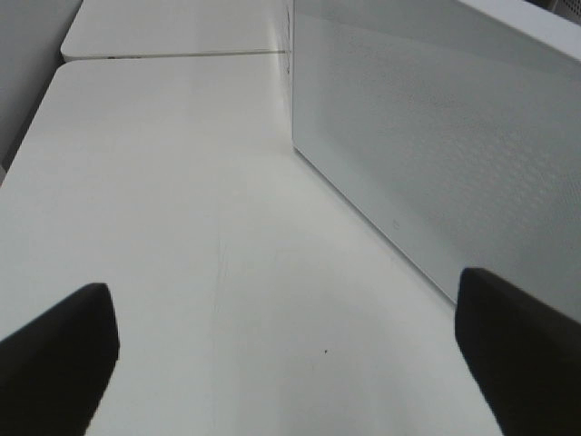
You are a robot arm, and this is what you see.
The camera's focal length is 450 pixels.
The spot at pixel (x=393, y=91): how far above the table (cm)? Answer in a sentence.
Relative to the table, the height of the spot at pixel (x=393, y=91) is 16.9 centimeters.

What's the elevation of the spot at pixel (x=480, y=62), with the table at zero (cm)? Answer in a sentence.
The spot at pixel (x=480, y=62) is 22.6 centimeters above the table.

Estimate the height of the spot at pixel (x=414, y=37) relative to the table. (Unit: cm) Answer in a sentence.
The spot at pixel (x=414, y=37) is 21.8 centimeters above the table.

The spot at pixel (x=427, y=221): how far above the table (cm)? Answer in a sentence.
Relative to the table, the height of the spot at pixel (x=427, y=221) is 7.5 centimeters.

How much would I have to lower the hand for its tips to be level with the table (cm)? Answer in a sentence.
The tool tip's height over the table is 27.0 centimeters.

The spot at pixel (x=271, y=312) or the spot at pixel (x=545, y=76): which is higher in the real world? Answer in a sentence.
The one that's higher is the spot at pixel (x=545, y=76).

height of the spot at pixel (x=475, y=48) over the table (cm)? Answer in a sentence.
Measured up from the table, the spot at pixel (x=475, y=48) is at 23.3 centimeters.

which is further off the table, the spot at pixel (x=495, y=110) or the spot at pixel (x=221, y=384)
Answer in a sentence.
The one that's higher is the spot at pixel (x=495, y=110).

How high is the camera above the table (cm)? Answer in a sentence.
The camera is 38.2 centimeters above the table.

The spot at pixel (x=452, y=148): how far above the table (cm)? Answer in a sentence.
Measured up from the table, the spot at pixel (x=452, y=148) is at 15.8 centimeters.

